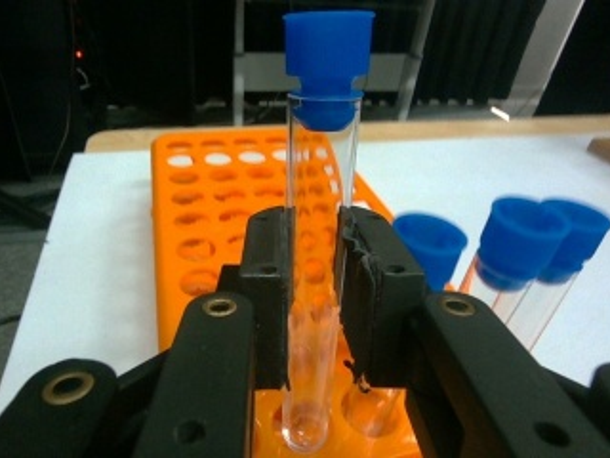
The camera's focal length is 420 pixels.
- Ranking point (599,98) and point (500,105) by distance from the camera, which comes out farther?
- Point (500,105) is more distant.
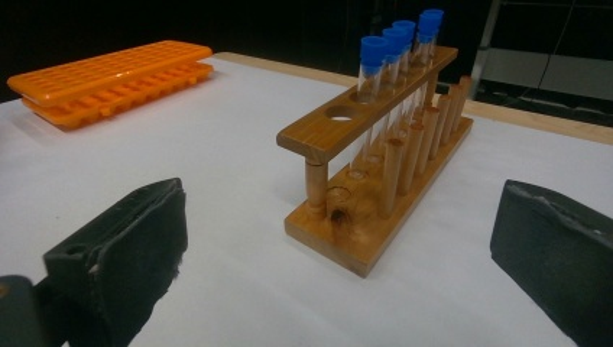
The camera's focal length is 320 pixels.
- Ranking point (31,239) and point (136,67) by distance from the camera, which comes out farther?
- Point (136,67) is more distant.
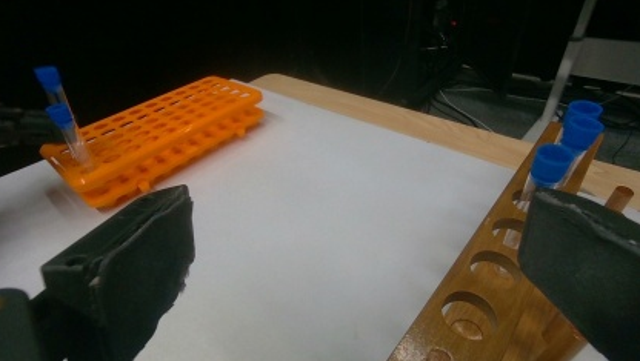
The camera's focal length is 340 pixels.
- Ranking point (265,318) and the wooden rack @ (488,288) by distance from the camera, which comes out farther?
- Point (265,318) is more distant.
